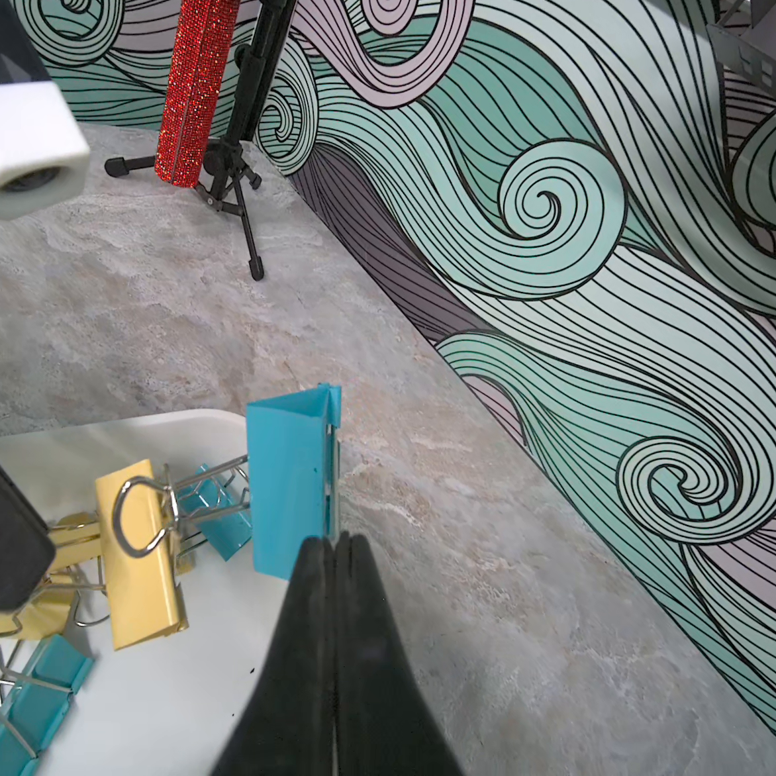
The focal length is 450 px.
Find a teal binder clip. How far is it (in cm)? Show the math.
Position in the image: (292, 446)
Edge pixels: (250, 481), (337, 481)
Size in the image = 337 - 250 = 87 px
Physical size ≈ 2.6 cm
Distance = focal length × physical size / size in the image = 450 × 2.6 / 87 = 13.4 cm
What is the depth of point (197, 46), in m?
0.342
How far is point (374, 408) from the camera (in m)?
0.467
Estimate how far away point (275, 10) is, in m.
0.572
